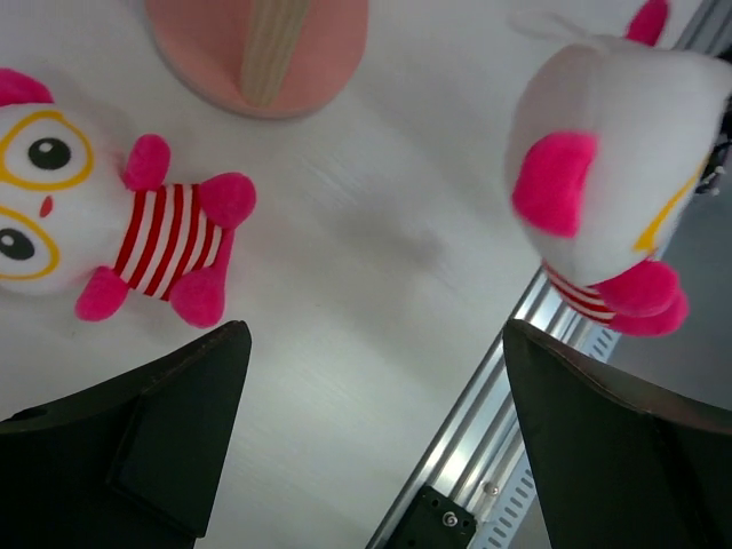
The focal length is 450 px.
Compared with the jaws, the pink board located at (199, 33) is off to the left.
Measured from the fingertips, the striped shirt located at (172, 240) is 0.20 meters away.
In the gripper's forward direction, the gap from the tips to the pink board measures 0.28 meters.
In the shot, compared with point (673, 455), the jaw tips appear higher.
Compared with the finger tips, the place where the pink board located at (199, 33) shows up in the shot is higher.
